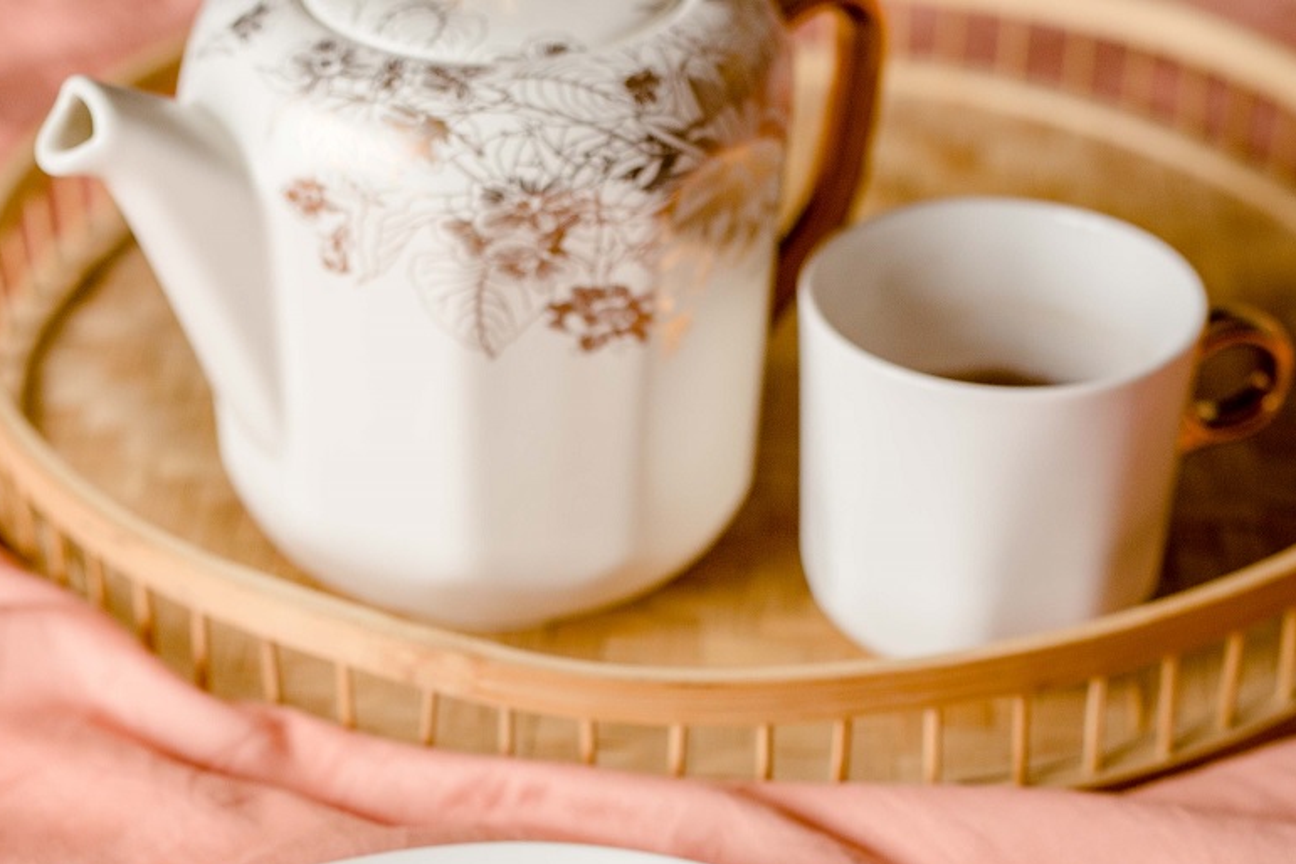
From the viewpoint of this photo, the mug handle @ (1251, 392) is 0.69 meters away.
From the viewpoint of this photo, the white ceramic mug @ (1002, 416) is 0.63 meters away.
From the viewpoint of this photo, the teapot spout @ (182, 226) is 0.63 meters away.
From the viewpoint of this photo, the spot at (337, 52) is 0.62 meters away.
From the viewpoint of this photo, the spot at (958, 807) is 0.64 meters away.
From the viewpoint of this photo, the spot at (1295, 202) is 0.86 meters away.
